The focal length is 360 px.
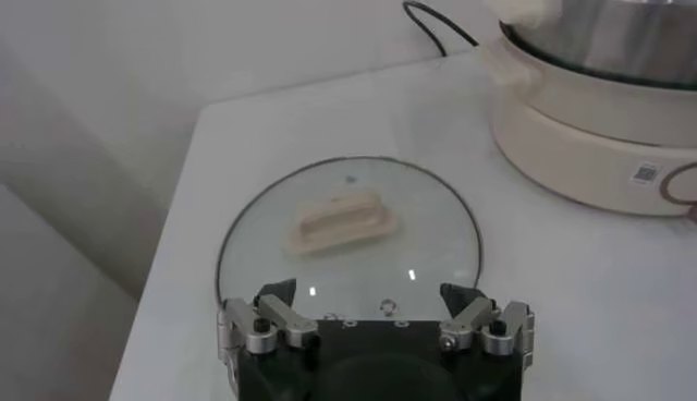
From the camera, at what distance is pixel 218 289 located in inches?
14.31

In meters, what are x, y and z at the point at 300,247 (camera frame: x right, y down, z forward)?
(-0.050, 0.045, 0.353)

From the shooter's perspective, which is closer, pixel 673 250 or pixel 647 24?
pixel 647 24

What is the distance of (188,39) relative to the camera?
564mm

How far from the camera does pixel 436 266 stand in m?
0.352

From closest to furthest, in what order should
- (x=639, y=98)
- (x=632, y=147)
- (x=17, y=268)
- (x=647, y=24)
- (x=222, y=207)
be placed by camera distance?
(x=647, y=24)
(x=639, y=98)
(x=632, y=147)
(x=222, y=207)
(x=17, y=268)

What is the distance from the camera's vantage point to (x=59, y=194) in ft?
2.311

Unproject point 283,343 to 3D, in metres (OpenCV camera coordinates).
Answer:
(-0.029, 0.060, 0.153)

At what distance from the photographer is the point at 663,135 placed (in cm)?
30.3

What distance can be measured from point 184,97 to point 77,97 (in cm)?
16.7

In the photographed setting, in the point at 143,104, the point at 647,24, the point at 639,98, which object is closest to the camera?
the point at 647,24

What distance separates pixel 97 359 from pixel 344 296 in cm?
54.8

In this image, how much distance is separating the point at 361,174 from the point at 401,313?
0.186 metres

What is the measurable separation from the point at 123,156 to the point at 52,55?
0.194 metres

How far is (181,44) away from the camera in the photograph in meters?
0.565

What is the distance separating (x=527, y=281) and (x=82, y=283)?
27.65 inches

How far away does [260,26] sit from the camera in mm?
571

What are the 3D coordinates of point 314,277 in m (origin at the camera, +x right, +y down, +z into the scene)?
(-0.036, 0.075, 0.358)

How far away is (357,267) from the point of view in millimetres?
360

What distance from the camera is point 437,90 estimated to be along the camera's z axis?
0.582 metres

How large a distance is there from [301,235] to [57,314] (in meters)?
0.485

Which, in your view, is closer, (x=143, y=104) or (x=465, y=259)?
(x=465, y=259)

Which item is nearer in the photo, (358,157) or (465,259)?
(465,259)
